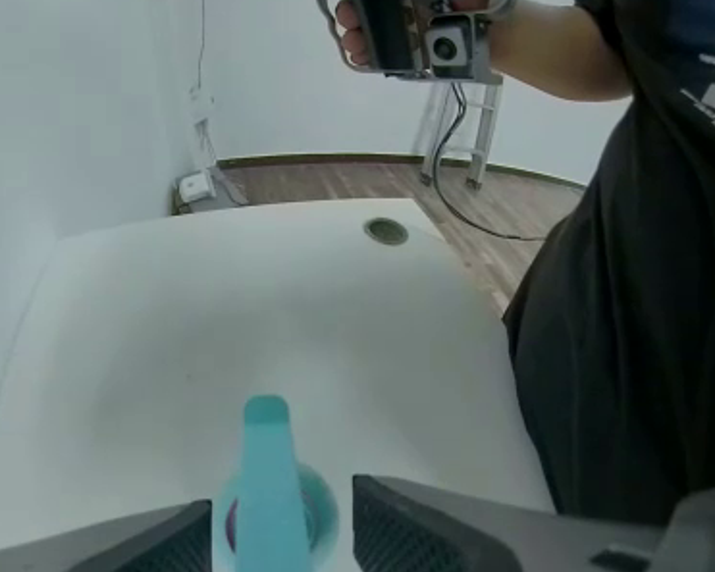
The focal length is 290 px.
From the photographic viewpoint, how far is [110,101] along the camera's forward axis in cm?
52.1

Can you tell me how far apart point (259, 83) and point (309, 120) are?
43.8 cm

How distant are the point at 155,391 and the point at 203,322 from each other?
92 millimetres

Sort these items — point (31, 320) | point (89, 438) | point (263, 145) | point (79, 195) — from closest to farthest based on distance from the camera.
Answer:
point (89, 438), point (31, 320), point (79, 195), point (263, 145)

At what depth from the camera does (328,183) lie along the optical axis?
203.4 centimetres

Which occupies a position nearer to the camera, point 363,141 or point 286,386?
point 286,386

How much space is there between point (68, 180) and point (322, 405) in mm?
551

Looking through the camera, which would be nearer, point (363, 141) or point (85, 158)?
point (85, 158)

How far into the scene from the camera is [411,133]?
233.9 centimetres

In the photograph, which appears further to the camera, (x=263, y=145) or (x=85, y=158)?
(x=263, y=145)

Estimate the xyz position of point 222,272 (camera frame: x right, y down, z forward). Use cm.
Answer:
(-16.5, -2.1, 33.7)

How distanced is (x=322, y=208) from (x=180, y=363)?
32.0cm

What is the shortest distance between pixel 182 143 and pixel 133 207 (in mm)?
913

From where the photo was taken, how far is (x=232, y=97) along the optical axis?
5.837ft

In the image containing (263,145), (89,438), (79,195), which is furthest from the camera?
(263,145)

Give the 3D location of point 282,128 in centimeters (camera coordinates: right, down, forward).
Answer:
(-49.9, -118.2, 202.6)

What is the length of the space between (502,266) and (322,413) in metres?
1.717

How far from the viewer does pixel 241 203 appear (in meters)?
1.123

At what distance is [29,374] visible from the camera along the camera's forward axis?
6.91 inches

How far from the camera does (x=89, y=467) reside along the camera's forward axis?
147 mm

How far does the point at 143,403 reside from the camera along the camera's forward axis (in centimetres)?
20.4

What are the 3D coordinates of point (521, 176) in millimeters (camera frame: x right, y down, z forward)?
(1606, -1084, 2781)

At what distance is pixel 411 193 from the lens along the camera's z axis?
2.112 meters
